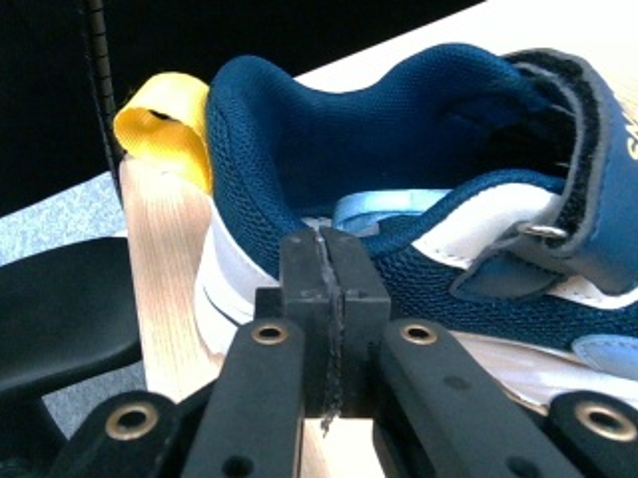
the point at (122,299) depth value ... 22.5 cm
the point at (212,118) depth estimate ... 11.1 cm
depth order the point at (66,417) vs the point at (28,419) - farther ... the point at (66,417)
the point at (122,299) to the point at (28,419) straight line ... 15.0 cm
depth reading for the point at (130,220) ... 23.8 cm
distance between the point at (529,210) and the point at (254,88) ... 7.5 cm
